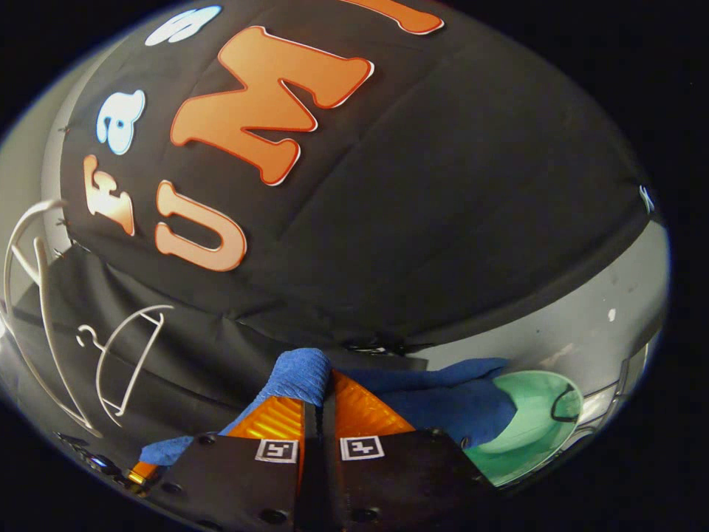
How much distance separates the camera from point 408,125? Answer in inches. Digits only.
Answer:
15.0
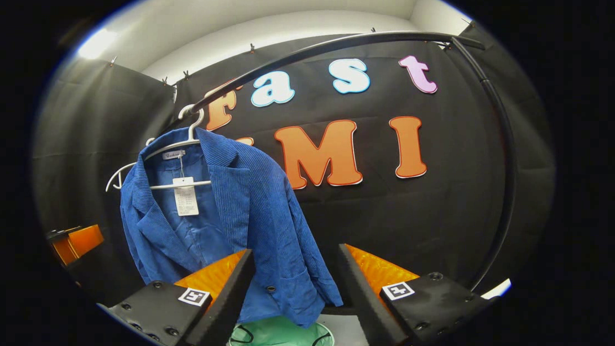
How much distance separates the camera from point 305,69? Answer in inches. Digits only.
Answer:
32.0
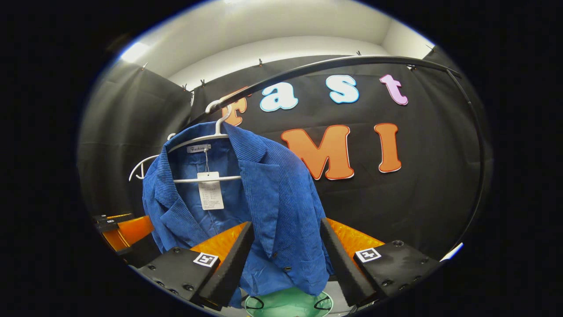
How much distance separates the camera from point 357,243? Answer in inches. Digits only.
Answer:
3.2
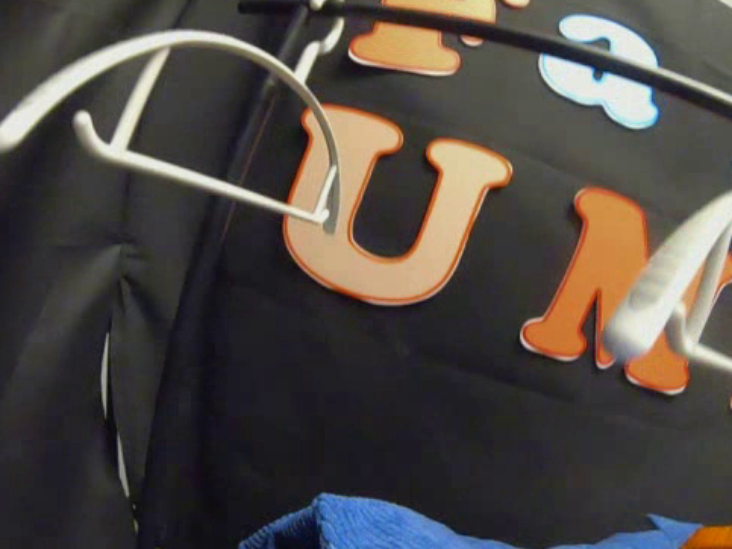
How much distance separates the camera from point 693,8? Answer in inches. Digits only.
Answer:
26.9
